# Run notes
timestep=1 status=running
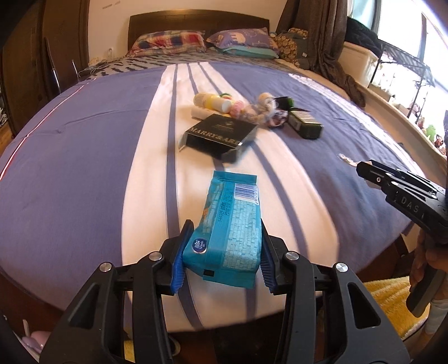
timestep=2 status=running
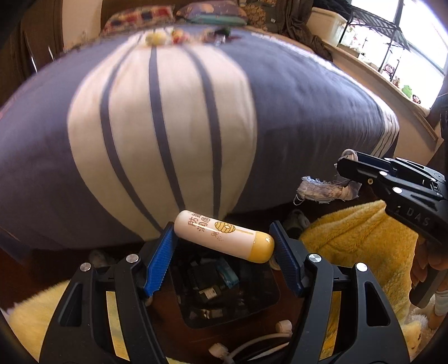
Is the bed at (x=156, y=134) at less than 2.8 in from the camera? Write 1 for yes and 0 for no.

0

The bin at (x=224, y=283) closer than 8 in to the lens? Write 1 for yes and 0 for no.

0

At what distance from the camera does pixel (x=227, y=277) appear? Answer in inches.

18.0 in

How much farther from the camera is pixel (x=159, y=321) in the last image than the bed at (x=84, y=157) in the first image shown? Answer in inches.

7.4 in

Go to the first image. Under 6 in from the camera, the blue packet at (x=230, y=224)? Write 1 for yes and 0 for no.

1

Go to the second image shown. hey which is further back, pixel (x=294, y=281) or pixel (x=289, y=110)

pixel (x=289, y=110)

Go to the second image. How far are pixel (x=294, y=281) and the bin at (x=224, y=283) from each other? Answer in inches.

18.3 in

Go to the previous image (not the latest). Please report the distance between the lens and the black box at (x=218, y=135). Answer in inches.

7.7 in

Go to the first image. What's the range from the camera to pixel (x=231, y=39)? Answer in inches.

43.4 in

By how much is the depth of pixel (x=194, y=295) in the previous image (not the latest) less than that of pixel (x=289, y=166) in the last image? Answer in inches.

5.2 in

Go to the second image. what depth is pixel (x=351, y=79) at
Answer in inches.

15.2 in

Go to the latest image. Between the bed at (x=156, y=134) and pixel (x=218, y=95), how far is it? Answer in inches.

2.9 in

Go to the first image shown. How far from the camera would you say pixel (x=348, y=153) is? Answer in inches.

9.5 in

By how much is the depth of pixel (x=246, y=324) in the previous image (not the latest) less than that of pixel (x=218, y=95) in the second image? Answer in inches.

2.6 in

